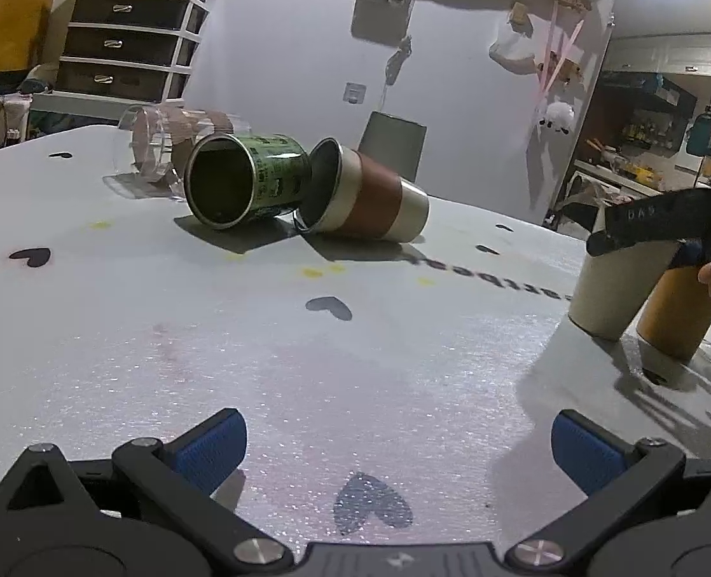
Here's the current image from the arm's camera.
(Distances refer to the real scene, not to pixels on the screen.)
- Length of the straight line joining the spot at pixel x=591, y=27 and the spot at pixel x=170, y=408? No need to be exact.
- ~148 centimetres
- The spot at pixel x=582, y=162 — depth? No need to be exact.
- ~311 centimetres
- How far off is the spot at pixel x=591, y=27 from whoever took this picture? No need to be exact.
- ~113 centimetres
- So how far is the spot at pixel x=459, y=46 from the spot at pixel x=379, y=408? No need to be exact.
- ~125 centimetres
- what depth is the spot at pixel x=365, y=102 at
No need to be exact.
- ~125 centimetres
- how far the spot at pixel x=582, y=162 from the spot at pixel x=140, y=350
No need to be exact.
- ~353 centimetres
